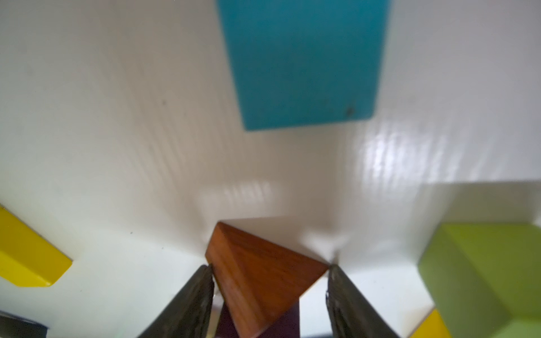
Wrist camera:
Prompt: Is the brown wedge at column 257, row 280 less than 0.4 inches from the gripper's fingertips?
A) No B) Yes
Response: A) No

